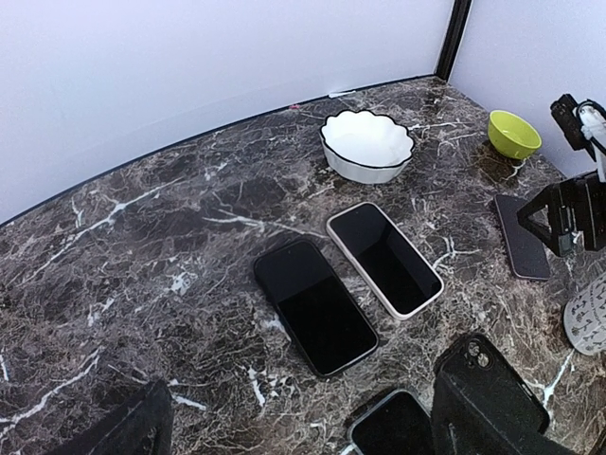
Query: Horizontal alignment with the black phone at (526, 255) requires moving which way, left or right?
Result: Looks like right.
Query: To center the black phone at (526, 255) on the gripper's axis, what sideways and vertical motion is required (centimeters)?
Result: Move the gripper 32cm to the right and 10cm down.
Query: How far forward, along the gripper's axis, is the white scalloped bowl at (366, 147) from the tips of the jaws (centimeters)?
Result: Close to 43cm.
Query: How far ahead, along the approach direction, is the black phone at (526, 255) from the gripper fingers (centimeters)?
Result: 26cm in the pointing direction.
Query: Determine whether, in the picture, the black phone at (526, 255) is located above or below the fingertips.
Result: In the picture, the black phone at (526, 255) is above the fingertips.
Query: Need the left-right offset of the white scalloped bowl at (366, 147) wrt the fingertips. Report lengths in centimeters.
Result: Approximately 10cm to the right.
